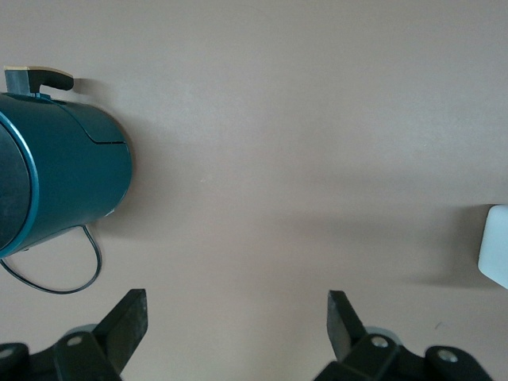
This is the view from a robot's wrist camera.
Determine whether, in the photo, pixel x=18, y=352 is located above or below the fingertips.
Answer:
below
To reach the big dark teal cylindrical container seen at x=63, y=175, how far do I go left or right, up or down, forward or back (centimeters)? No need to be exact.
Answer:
24cm left, then 7cm up, then 24cm forward
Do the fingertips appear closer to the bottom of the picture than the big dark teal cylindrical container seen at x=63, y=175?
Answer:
yes
